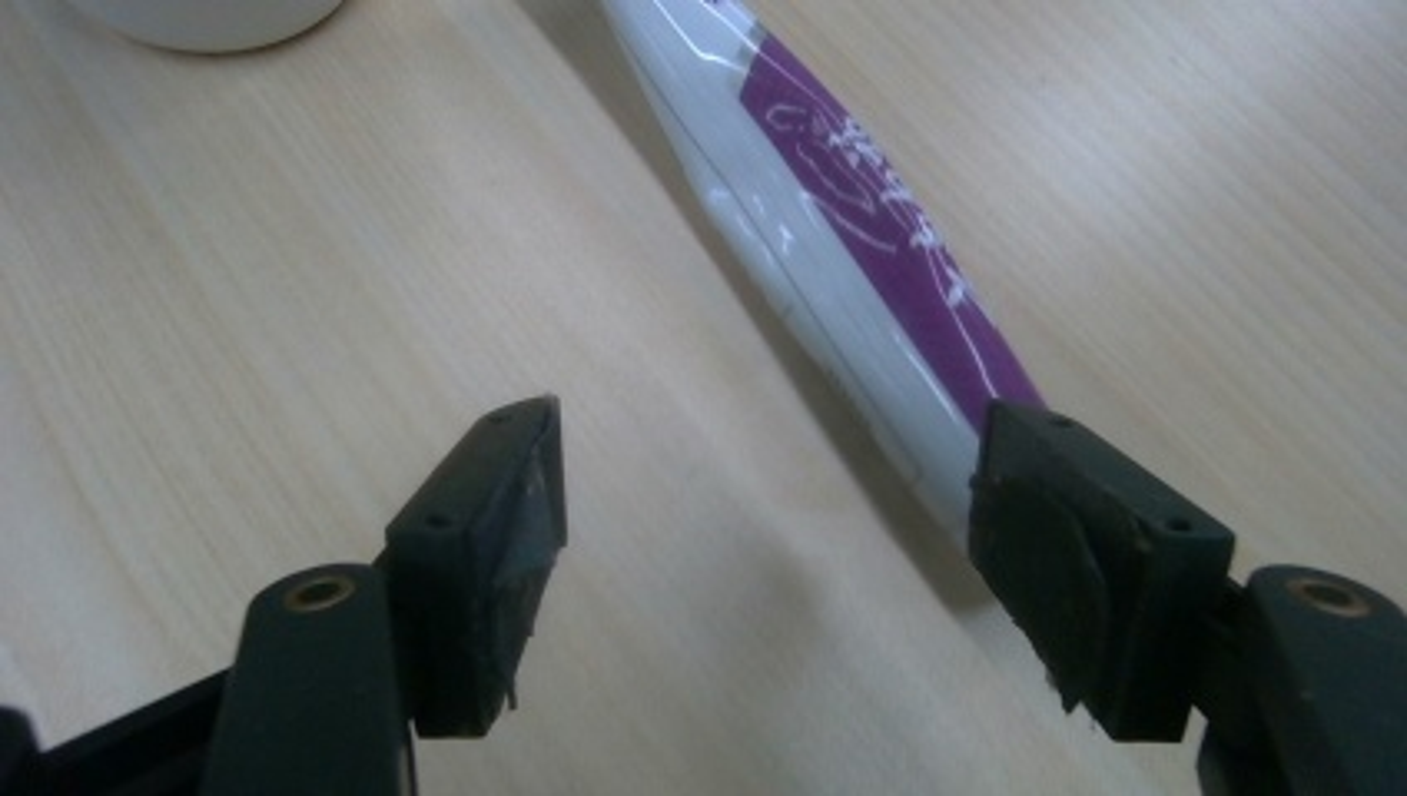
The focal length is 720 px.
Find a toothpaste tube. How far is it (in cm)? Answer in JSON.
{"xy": [817, 217], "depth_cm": 15.4}
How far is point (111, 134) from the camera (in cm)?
16.0
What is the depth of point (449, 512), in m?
0.070
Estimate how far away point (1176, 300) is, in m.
0.191
